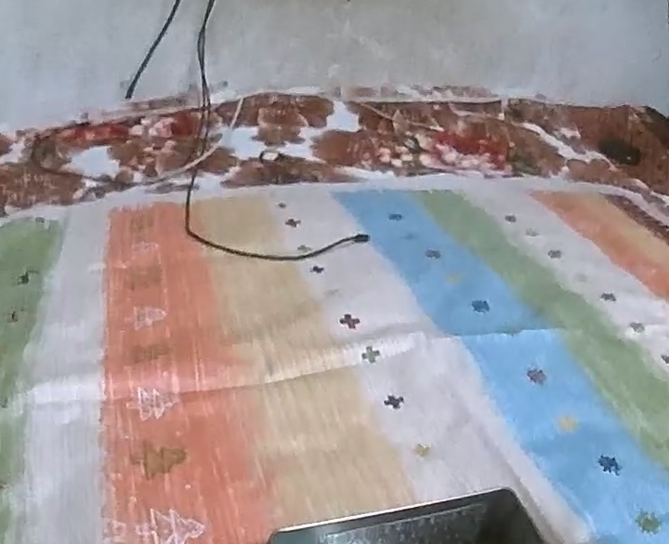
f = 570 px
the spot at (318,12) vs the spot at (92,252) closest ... spot at (92,252)
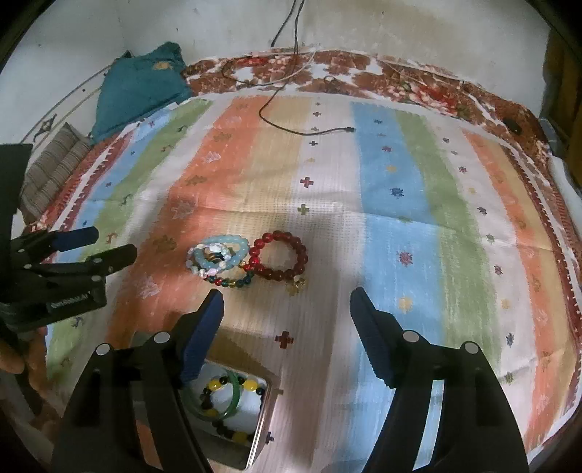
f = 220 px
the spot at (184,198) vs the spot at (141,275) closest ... spot at (141,275)
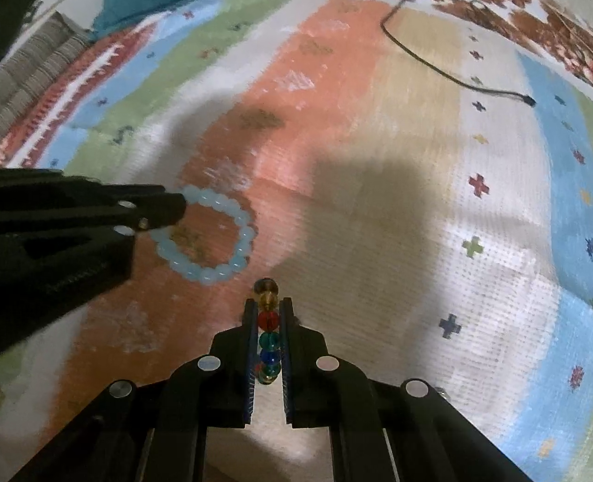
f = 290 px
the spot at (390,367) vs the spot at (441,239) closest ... spot at (390,367)
